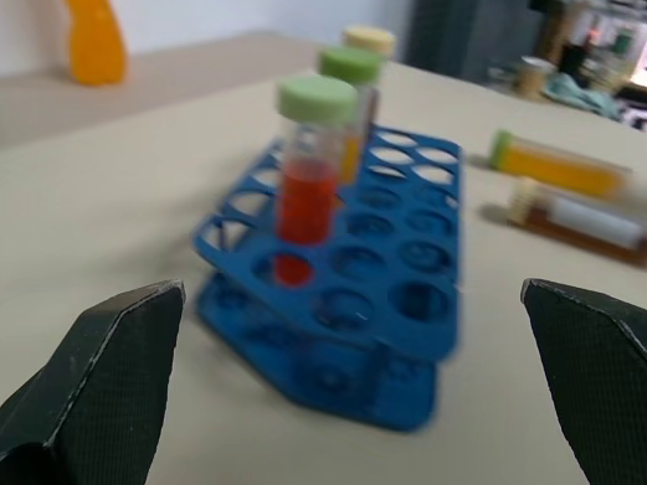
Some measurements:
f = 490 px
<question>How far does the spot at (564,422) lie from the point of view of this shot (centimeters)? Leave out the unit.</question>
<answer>8.8</answer>
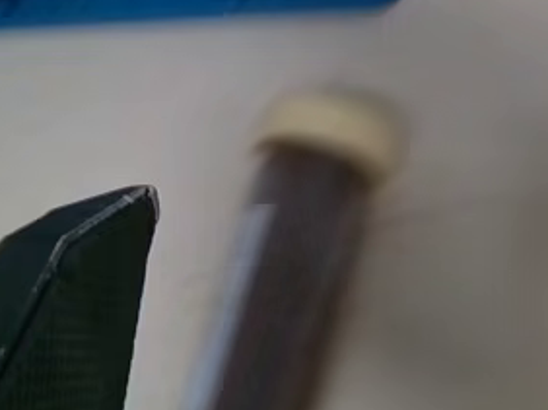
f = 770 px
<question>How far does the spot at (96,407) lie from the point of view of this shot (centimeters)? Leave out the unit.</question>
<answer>8.0</answer>
